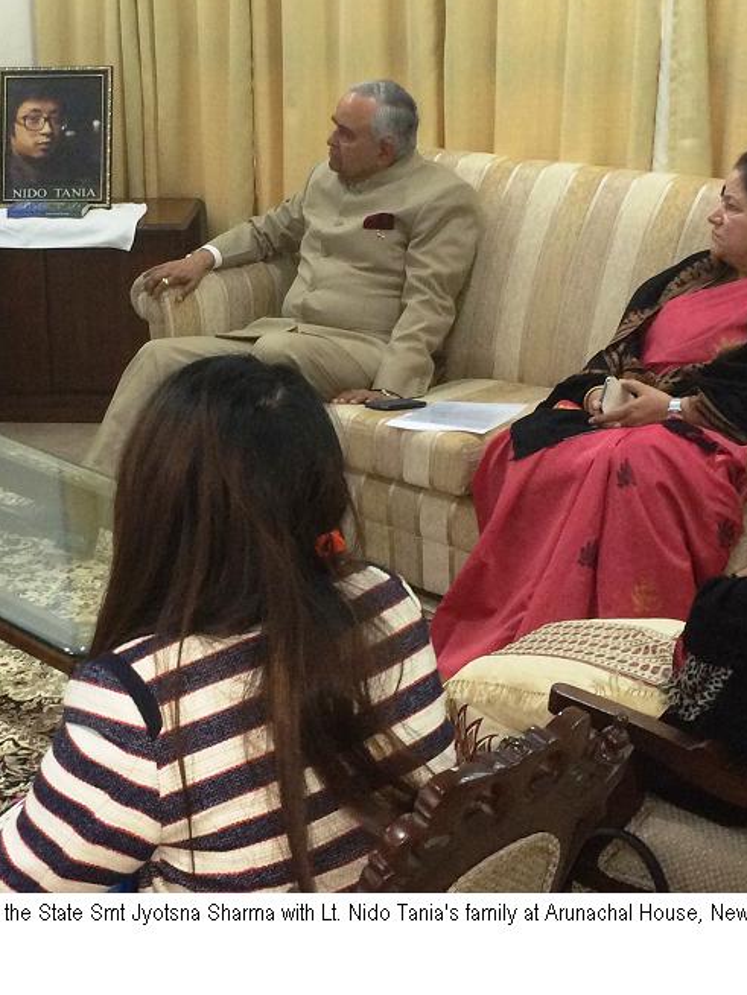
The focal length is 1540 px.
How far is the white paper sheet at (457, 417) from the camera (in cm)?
337.5
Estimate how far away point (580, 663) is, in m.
2.074
